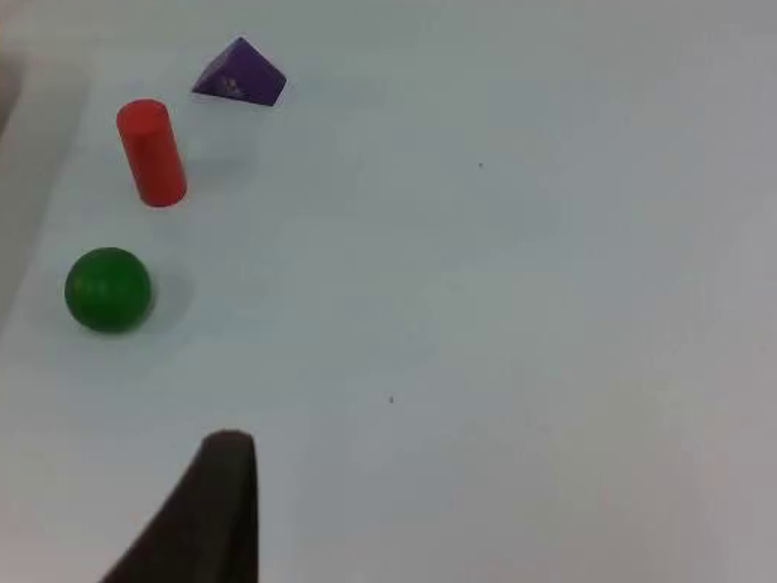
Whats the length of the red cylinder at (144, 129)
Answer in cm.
6.4 cm

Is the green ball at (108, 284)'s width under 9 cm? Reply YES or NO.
YES

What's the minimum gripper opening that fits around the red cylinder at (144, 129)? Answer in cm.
2.9 cm

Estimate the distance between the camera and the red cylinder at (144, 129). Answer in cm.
50.0 cm

